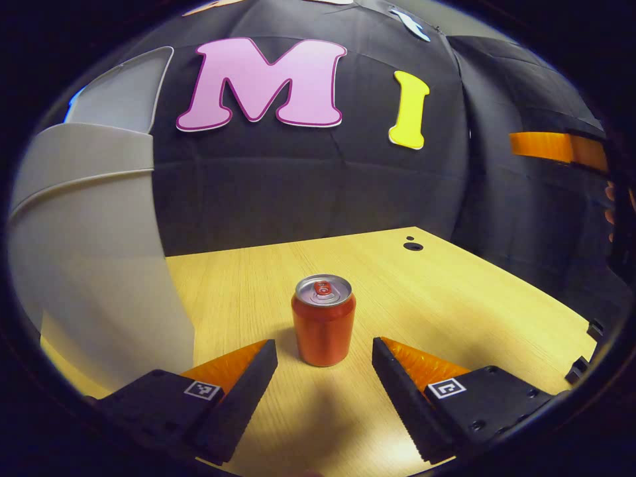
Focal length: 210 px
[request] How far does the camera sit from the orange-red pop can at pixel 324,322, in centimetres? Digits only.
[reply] 19.0
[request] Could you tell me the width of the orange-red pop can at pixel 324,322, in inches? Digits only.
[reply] 2.4
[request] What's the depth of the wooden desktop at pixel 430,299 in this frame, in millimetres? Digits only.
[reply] 360
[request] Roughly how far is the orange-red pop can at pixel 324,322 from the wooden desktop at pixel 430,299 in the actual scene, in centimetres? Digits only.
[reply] 26.8
